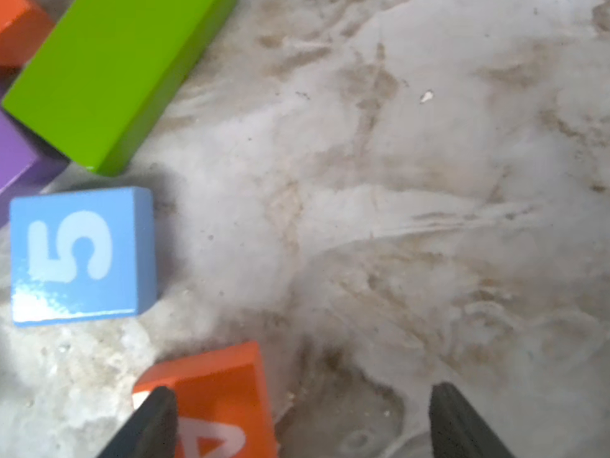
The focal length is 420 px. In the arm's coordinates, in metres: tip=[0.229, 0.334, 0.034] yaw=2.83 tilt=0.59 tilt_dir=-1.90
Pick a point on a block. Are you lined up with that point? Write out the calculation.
Block: pixel (228, 419)
Going straight down, the gripper lands at: (306, 379)
Gap right in the image ≈ -0.018 m
Gap up in the image ≈ -0.003 m
Image right, in the arm's axes = (cos(yaw), sin(yaw)) = (cos(2.83), sin(2.83)) = (-0.952, 0.307)
Image up, in the arm's axes = (-sin(yaw), cos(yaw)) = (-0.307, -0.952)
Move = gap right * image right + gap up * image up = -0.018 * (-0.952, 0.307) + (-0.003) * (-0.307, -0.952) = (0.018, -0.003) m
New position = tip + move = (0.229, 0.334) + (0.018, -0.003) = (0.247, 0.331) m
Distance to move = sqrt(0.018^2 + (-0.003)^2) = 0.018 m
Lined up (within 0.02 m)? 0.018 < 0.02, so yes
